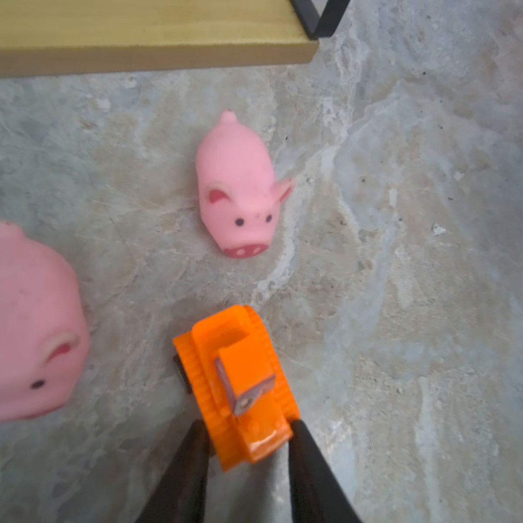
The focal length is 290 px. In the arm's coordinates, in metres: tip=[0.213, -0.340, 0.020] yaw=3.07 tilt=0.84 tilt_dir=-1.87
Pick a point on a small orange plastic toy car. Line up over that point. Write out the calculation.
Small orange plastic toy car: pixel (235, 376)
Where the gripper would land: (245, 437)
Gap right in the picture ≈ -0.009 m
Gap up in the picture ≈ 0.017 m
Picture right, in the arm's axes = (cos(yaw), sin(yaw)) = (cos(3.07), sin(3.07)) = (-0.997, 0.072)
Picture up, in the arm's axes = (-sin(yaw), cos(yaw)) = (-0.072, -0.997)
Move = gap right × picture right + gap up × picture up = -0.009 × (-0.997, 0.072) + 0.017 × (-0.072, -0.997) = (0.008, -0.018) m
Target = tip + move = (0.213, -0.340) + (0.008, -0.018) = (0.221, -0.358) m
Length of the move = √(0.008² + (-0.018)²) = 0.01970 m
Already lined up (within 0.02 m)? 0.01970 < 0.02, so yes
